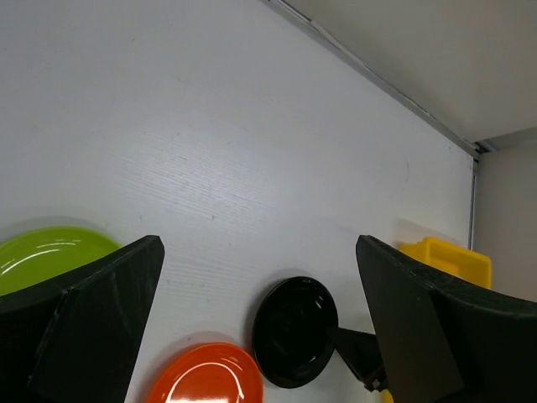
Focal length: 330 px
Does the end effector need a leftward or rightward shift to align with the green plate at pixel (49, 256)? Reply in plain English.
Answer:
Left, that's it.
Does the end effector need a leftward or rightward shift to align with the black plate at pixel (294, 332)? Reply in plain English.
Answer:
Right, that's it.
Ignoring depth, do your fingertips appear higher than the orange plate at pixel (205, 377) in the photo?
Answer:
Yes.
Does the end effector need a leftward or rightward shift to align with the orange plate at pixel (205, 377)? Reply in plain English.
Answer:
Left, that's it.
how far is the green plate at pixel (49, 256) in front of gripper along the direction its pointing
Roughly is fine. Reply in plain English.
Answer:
About 3 inches, forward only.
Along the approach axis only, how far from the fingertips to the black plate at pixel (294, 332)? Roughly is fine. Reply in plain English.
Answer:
3 inches ahead.
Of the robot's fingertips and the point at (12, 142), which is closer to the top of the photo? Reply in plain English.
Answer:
The point at (12, 142) is closer to the top edge than the robot's fingertips.
